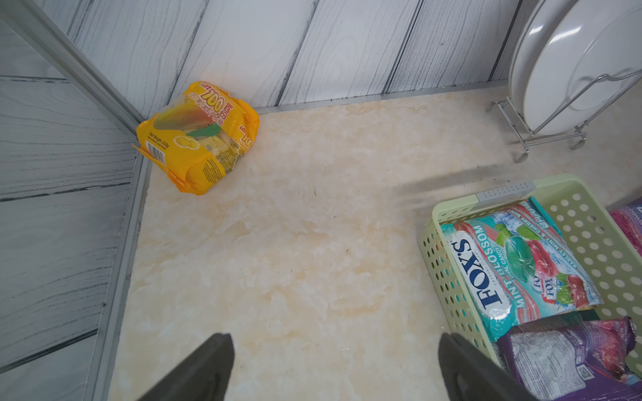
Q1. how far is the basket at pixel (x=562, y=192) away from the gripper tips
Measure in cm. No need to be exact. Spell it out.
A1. thirty-nine centimetres

